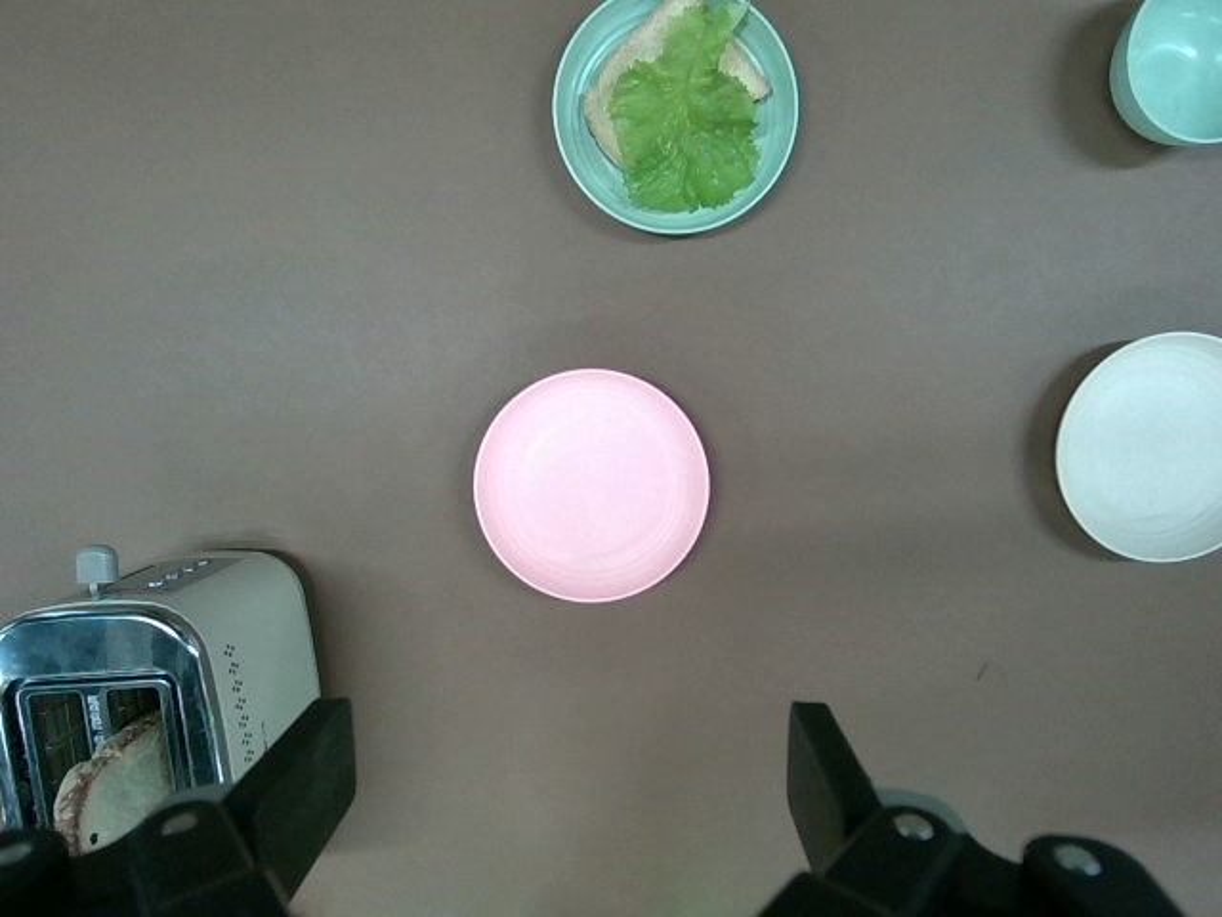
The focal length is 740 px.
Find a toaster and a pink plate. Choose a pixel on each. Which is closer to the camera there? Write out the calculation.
Toaster: pixel (197, 640), depth ~ 49.4 cm
Pink plate: pixel (592, 469), depth ~ 64.9 cm
Compare the depths: 49.4 < 64.9
Closer: toaster
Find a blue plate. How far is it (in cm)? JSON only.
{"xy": [566, 106], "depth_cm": 60.6}
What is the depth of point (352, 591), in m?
0.665
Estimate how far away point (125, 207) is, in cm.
62.6
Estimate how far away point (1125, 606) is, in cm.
66.9
